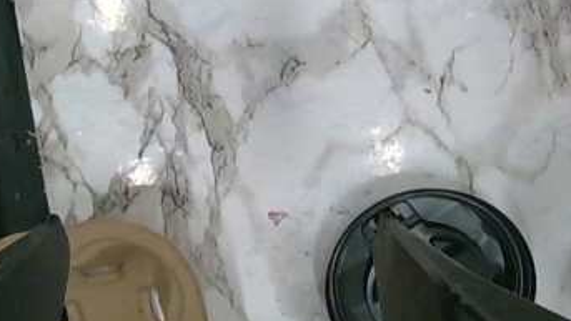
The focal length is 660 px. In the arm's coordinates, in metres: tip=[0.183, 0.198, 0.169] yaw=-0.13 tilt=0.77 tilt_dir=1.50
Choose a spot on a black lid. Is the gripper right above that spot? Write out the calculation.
Black lid: at (471, 232)
Going straight down, the gripper lands at: (249, 163)
Error right in the image ≈ 0.102 m
Error up in the image ≈ -0.031 m
Image right, in the arm's axes = (cos(yaw), sin(yaw)) = (cos(-0.13), sin(-0.13)) = (0.992, -0.130)
Image up, in the arm's axes = (-sin(yaw), cos(yaw)) = (0.130, 0.992)
Move = error right · image right + error up · image up = 0.102 · (0.992, -0.130) + (-0.031) · (0.130, 0.992) = (0.097, -0.044) m
Target = tip + move = (0.183, 0.198) + (0.097, -0.044) = (0.280, 0.154) m
Distance to move = √(0.097² + (-0.044)²) = 0.107 m
Lined up (within 0.02 m)? 0.107 ≥ 0.02, so no
